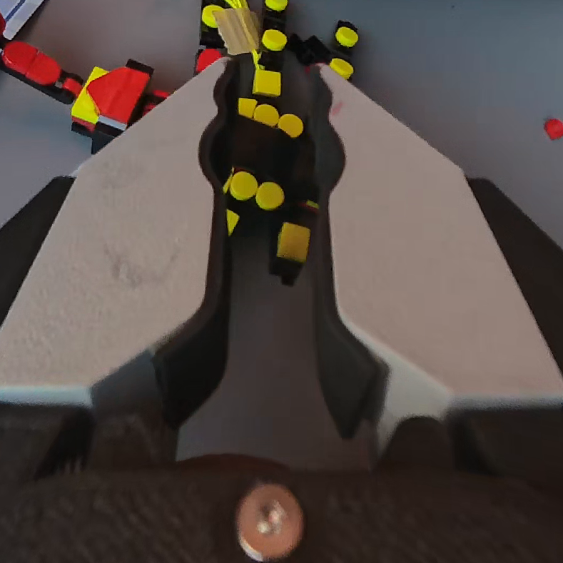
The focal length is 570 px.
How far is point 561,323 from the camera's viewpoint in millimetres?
76

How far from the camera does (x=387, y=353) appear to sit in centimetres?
7.3

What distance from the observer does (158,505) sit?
0.06m

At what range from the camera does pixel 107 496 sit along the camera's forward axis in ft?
0.19

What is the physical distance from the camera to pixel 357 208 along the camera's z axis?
8.9 cm
